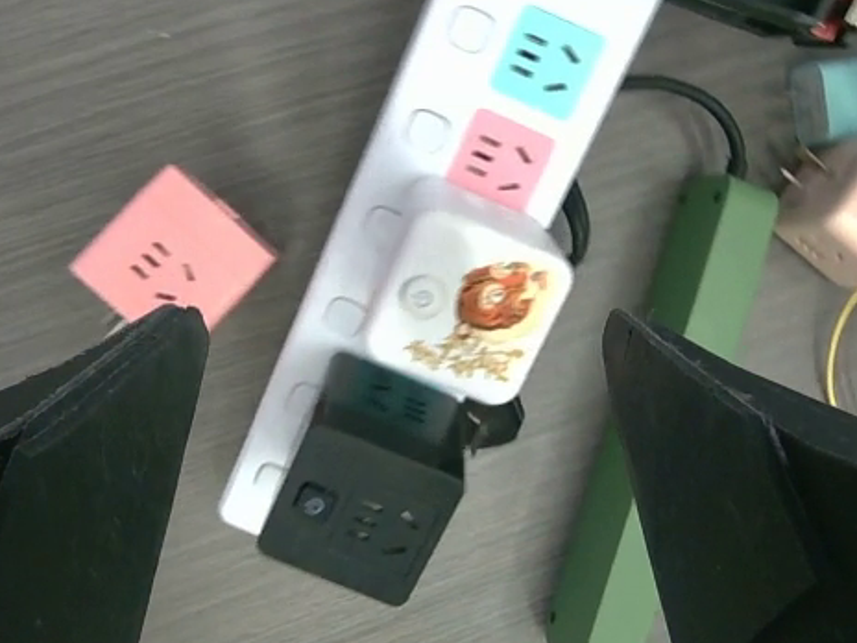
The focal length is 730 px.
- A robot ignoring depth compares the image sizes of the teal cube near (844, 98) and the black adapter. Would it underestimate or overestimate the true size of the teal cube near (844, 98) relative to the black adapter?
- underestimate
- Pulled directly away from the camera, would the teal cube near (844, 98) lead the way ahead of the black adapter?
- yes
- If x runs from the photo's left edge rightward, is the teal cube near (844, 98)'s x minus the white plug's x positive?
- yes
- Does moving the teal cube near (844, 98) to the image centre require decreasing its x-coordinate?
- yes
